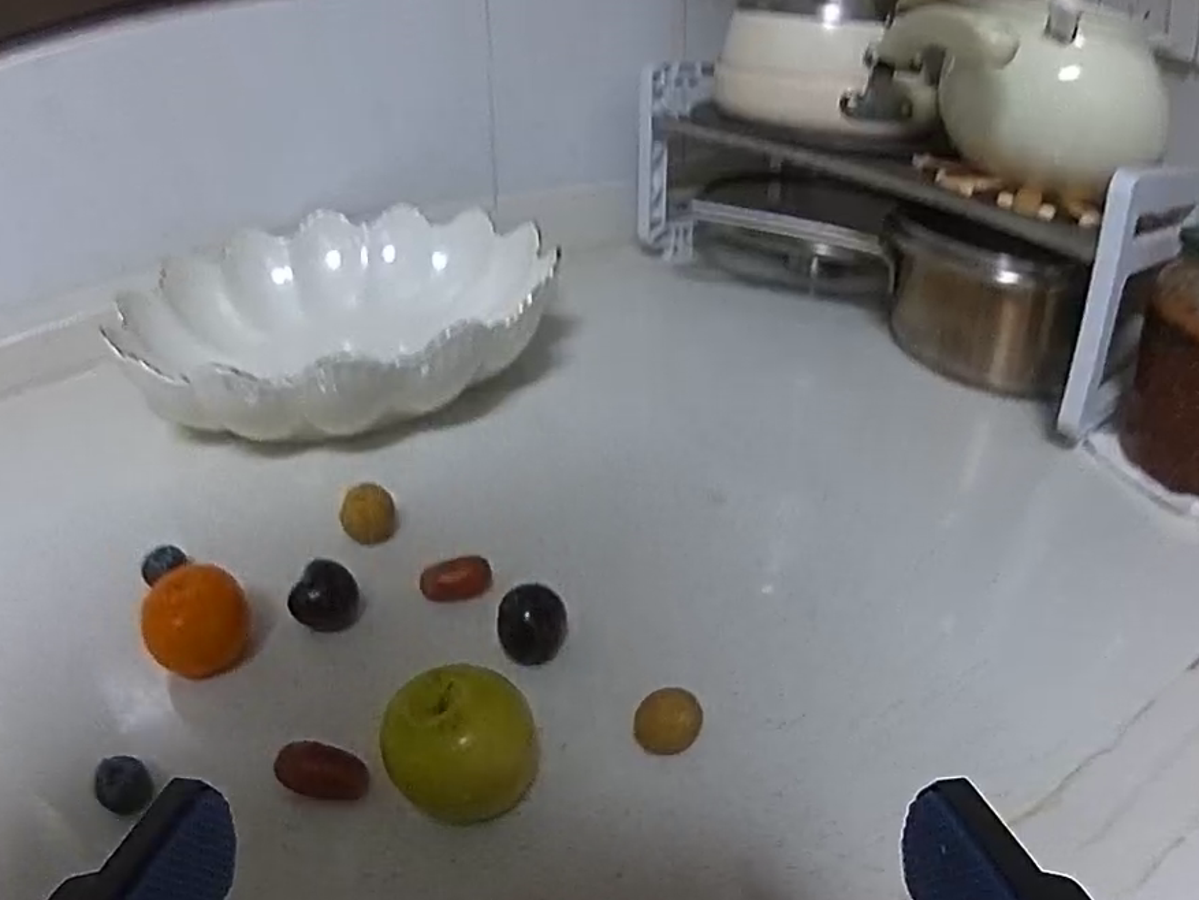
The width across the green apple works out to 0.046 metres.
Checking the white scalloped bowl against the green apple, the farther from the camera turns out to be the white scalloped bowl.
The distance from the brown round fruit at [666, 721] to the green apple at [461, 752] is 0.075 metres.
